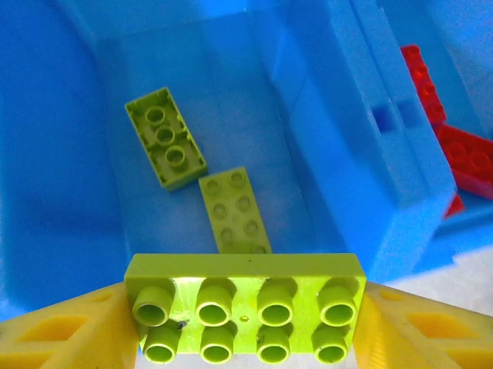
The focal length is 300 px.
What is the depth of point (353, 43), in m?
0.117
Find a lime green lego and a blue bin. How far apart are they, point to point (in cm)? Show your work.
Lime green lego: at (177, 161), depth ≈ 20.3 cm
Blue bin: at (293, 90), depth ≈ 18.5 cm
Difference in the image plane ≈ 8.6 cm
Depth difference = 20.3 - 18.5 = 1.8 cm
Distance = √(difference in the image plane² + depth difference²) = √(8.6² + 1.8²) = 8.8 cm
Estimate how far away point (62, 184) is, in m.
0.147
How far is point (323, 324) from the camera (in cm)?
8.8
